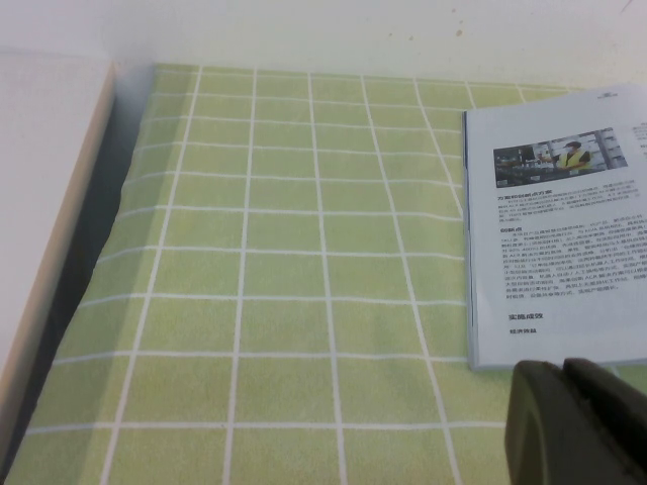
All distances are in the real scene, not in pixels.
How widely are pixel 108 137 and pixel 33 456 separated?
0.405m

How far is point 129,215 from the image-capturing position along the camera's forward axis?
410 millimetres

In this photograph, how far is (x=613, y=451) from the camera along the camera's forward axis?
80mm

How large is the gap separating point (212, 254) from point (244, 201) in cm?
6.2

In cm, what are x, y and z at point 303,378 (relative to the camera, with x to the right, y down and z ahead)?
(-0.8, 6.7, 32.1)

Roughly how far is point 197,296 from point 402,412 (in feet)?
0.444

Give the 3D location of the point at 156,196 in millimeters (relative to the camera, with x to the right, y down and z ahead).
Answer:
(-115, -38, 429)

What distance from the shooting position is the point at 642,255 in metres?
0.377

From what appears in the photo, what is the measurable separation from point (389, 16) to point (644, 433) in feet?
1.843

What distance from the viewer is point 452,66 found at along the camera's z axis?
0.628 metres

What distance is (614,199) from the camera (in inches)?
16.44

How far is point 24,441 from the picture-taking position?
27.6cm

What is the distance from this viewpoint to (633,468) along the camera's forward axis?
7.6cm

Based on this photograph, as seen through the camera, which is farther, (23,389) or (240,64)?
(240,64)

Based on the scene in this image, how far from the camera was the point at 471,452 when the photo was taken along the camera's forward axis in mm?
298

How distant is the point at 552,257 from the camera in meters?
0.401

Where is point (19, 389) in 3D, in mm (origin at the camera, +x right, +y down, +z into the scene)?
(-160, 74, 329)

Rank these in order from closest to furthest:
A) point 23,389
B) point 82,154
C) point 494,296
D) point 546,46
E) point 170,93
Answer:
point 23,389 < point 494,296 < point 82,154 < point 170,93 < point 546,46

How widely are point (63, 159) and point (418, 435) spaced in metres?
0.325

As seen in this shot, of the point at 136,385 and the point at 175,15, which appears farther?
the point at 175,15

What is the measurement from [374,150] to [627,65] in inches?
12.86

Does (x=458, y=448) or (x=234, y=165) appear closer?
(x=458, y=448)

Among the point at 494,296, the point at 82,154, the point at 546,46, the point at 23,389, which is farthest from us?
the point at 546,46
